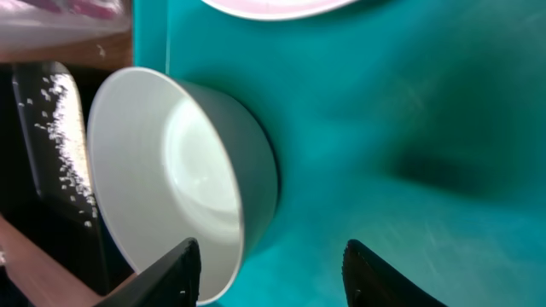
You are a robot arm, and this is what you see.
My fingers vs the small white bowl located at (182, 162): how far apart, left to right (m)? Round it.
Around 0.06 meters to the left.
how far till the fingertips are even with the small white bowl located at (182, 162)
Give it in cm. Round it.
Estimated 9 centimeters.
